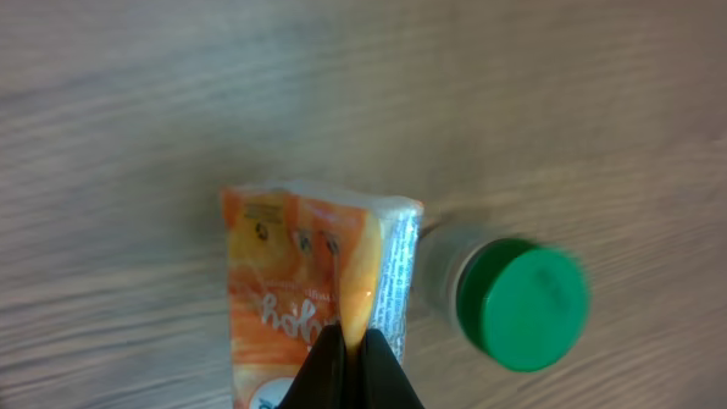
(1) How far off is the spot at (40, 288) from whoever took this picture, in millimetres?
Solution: About 194 millimetres.
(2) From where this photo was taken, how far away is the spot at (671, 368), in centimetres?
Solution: Roughly 36.5 centimetres from the viewpoint.
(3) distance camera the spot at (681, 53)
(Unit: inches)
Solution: About 12.4 inches from the camera.
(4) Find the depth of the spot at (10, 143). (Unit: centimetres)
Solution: Estimated at 18.2 centimetres.
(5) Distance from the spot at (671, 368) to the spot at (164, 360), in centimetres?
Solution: About 42.6 centimetres, straight-line.
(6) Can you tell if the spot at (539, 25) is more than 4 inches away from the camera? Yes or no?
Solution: yes
